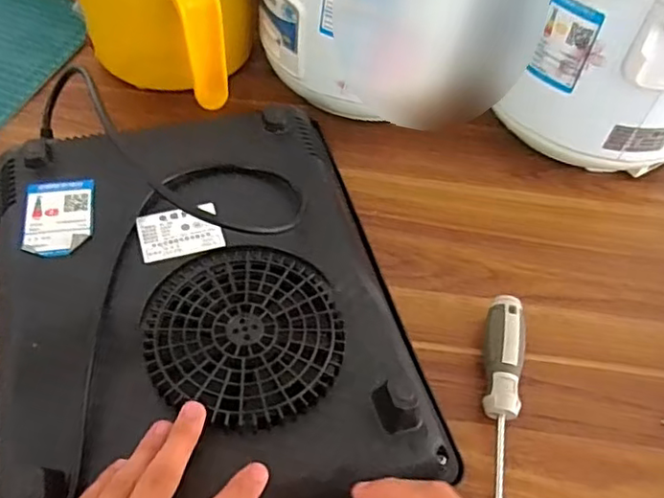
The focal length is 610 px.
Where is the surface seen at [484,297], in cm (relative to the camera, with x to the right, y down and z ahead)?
(11.7, 3.8, 47.4)

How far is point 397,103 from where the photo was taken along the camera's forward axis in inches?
21.70

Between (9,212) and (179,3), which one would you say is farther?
(179,3)

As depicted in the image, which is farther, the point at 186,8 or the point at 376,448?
the point at 186,8

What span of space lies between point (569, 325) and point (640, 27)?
214 mm

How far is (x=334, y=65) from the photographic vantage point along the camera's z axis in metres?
0.52

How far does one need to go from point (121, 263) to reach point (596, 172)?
429 mm

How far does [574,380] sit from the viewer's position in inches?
17.10

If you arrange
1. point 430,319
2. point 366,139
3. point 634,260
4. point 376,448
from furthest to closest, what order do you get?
1. point 366,139
2. point 634,260
3. point 430,319
4. point 376,448

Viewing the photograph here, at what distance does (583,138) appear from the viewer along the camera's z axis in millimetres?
523

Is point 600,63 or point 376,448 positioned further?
point 600,63

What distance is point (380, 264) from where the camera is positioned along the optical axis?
1.576ft

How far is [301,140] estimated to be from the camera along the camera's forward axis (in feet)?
1.61

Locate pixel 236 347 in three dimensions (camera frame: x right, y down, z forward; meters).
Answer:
(-0.059, 0.060, 0.370)

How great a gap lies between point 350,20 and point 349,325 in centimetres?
24.9

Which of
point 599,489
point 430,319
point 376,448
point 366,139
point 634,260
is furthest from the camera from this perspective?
point 366,139

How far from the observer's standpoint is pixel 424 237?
0.51 m

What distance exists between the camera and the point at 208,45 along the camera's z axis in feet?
1.66

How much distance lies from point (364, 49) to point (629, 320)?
298 millimetres

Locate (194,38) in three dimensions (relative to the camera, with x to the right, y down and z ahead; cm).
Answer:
(-11.0, -16.7, 49.7)

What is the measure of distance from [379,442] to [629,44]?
0.33 metres

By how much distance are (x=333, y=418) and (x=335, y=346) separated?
0.150 ft

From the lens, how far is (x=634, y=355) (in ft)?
1.48
